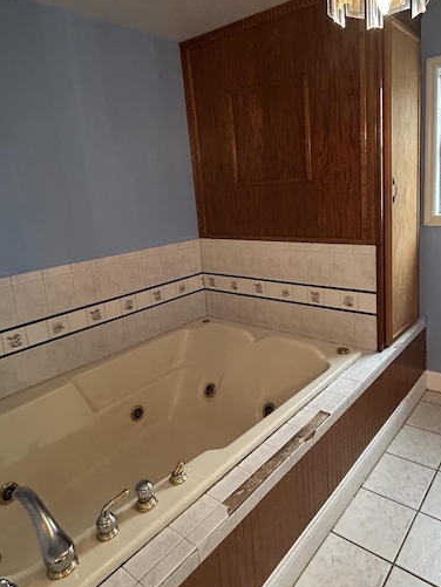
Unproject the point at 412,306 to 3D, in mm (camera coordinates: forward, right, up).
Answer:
(2333, 1204, -73)

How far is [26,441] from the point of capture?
1865 mm

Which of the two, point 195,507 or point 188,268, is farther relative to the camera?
point 188,268

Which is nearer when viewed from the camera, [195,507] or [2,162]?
[195,507]

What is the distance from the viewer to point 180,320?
2682mm

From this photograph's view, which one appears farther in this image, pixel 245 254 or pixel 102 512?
pixel 245 254

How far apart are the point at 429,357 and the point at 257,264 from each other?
1.30 meters

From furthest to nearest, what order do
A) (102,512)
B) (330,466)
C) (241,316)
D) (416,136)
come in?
1. (241,316)
2. (416,136)
3. (330,466)
4. (102,512)

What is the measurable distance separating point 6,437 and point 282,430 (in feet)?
3.80

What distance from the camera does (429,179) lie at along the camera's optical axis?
2.18 meters

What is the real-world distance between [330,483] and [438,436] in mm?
882

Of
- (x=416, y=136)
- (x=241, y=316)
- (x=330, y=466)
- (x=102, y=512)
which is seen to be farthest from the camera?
(x=241, y=316)

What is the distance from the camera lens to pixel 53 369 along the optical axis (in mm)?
2084

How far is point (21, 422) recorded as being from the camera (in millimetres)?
1855

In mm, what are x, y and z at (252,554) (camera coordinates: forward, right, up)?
(1311, 114, -817)

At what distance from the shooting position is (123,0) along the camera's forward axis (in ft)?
5.90

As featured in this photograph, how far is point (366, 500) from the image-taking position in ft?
5.93

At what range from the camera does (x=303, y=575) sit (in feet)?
5.06

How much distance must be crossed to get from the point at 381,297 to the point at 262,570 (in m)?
1.30

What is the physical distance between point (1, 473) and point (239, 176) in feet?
6.13

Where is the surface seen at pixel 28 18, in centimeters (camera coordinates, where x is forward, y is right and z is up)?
(177, -86, 126)

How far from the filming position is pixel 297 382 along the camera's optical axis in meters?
2.11

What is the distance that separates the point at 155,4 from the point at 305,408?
2.03 metres
